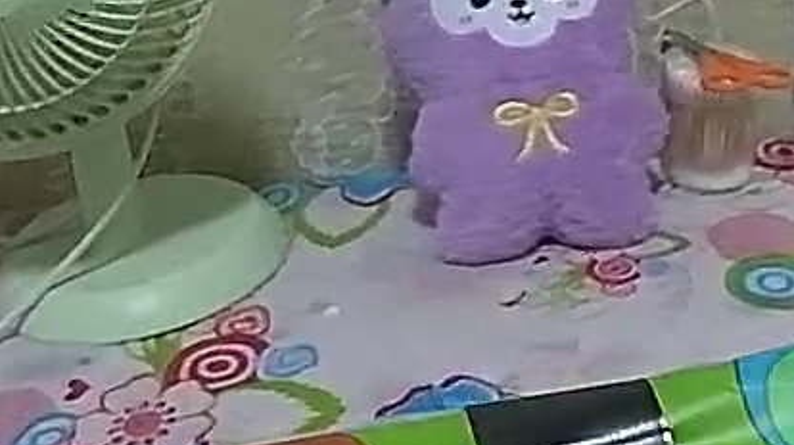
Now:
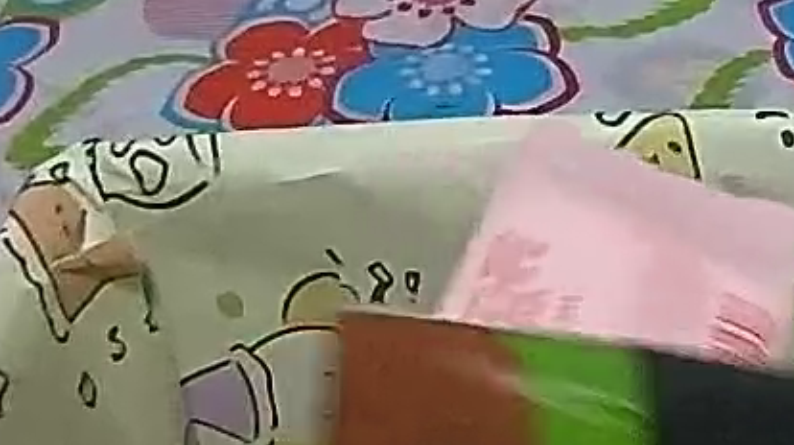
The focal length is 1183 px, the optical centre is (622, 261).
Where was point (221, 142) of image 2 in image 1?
out of view
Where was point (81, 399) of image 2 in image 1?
out of view
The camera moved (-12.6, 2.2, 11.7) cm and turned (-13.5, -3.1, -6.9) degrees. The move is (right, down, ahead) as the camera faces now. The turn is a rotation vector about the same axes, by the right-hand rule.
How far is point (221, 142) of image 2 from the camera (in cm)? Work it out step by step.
Match in image 1: out of view, so can't triangulate
Estimated depth ≈ 15.6 cm
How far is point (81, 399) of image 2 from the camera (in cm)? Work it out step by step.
Match in image 1: out of view, so can't triangulate
Estimated depth ≈ 15.0 cm
